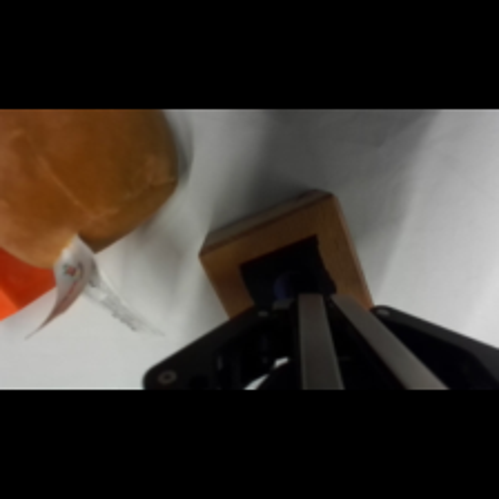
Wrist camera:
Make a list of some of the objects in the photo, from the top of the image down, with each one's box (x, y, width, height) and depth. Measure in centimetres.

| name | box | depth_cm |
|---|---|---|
| brown plush toy | [0, 109, 178, 158] | 11.1 |
| wooden block | [200, 192, 172, 124] | 15.9 |
| orange object | [0, 250, 56, 71] | 15.9 |

